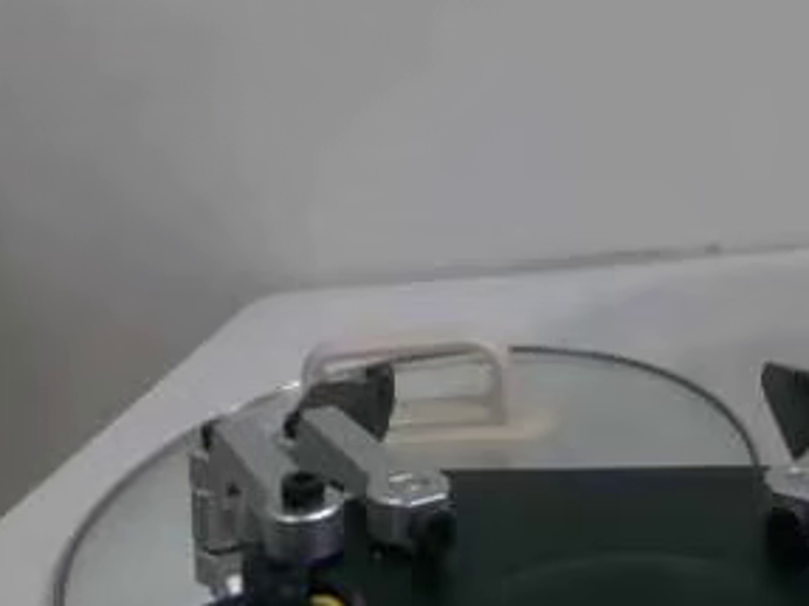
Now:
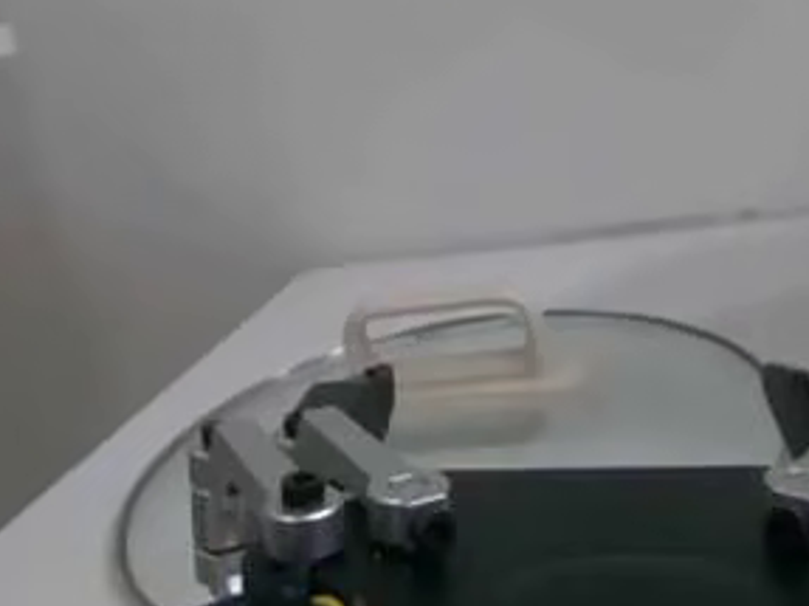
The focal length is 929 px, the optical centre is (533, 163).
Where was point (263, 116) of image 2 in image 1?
[223, 139]
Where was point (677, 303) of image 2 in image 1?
[645, 343]
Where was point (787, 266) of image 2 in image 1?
[755, 306]
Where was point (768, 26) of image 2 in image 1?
[739, 62]
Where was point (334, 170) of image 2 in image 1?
[295, 196]
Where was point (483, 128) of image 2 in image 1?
[449, 157]
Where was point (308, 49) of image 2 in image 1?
[272, 72]
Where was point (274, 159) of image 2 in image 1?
[234, 183]
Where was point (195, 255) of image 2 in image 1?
[149, 279]
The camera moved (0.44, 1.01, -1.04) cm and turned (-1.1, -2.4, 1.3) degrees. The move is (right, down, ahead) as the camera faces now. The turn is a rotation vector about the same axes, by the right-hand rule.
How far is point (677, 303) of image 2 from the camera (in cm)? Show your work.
In image 1: (645, 343)
Lens distortion: small
With the camera's turn undone = (645, 343) rotated by (1.1, 2.4, -1.3) degrees = (688, 323)
Disparity in y = 323 - 303 = 20 px
Pixels from centre = 323 - 163 = 160 px
Depth = (focal length * move down - pixels from centre * move ahead) / disparity = (929 * 1.01 - 160 * (-1.04)) / 20 = (938.29 - (-166.4)) / 20 = 1104.69 / 20 = 55.2 cm
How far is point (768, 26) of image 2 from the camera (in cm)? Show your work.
In image 1: (739, 62)
Lens distortion: small
With the camera's turn undone = (739, 62) rotated by (1.1, 2.4, -1.3) degrees = (778, 38)
Disparity in y = 38 - 26 = 12 px
Pixels from centre = 38 - 163 = -125 px
Depth = (focal length * move down - pixels from centre * move ahead) / disparity = (929 * 1.01 - (-125) * (-1.04)) / 12 = (938.29 - 130) / 12 = 808.29 / 12 = 67.4 cm
